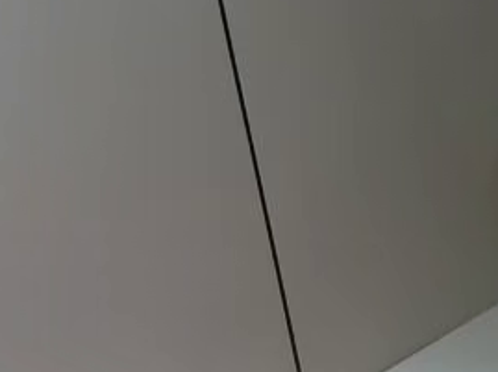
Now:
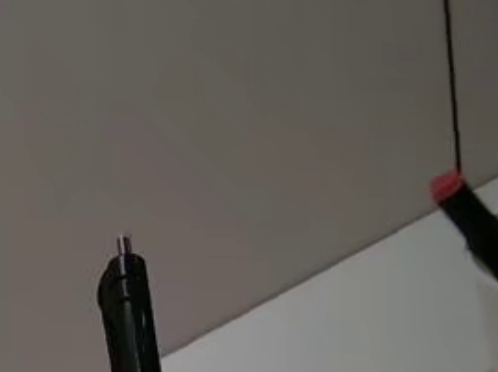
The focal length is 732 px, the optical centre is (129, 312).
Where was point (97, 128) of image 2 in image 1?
out of view
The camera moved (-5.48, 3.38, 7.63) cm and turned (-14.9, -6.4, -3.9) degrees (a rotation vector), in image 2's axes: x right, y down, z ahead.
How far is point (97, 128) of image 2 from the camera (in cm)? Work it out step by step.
Match in image 1: out of view, so can't triangulate
Depth ≈ 46.0 cm
